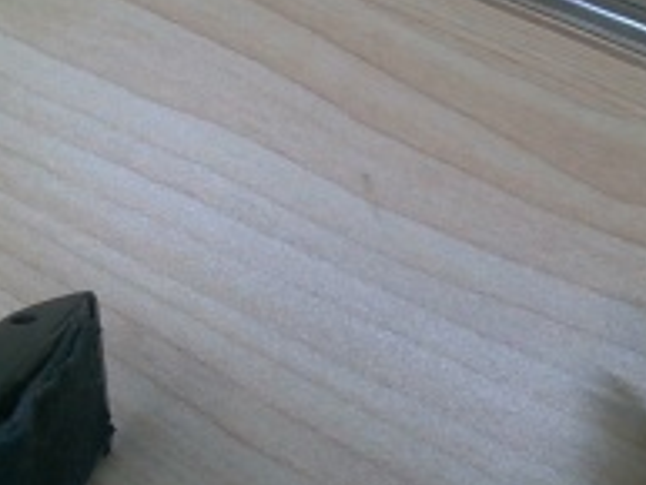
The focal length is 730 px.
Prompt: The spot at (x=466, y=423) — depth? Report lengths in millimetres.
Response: about 105 mm

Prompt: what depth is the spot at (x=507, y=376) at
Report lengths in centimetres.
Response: about 10.9 cm

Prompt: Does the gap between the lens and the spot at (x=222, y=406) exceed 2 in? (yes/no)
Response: yes

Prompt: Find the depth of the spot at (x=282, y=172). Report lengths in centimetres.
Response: about 12.6 cm

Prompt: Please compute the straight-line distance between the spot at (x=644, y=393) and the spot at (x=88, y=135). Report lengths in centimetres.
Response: about 10.1 cm

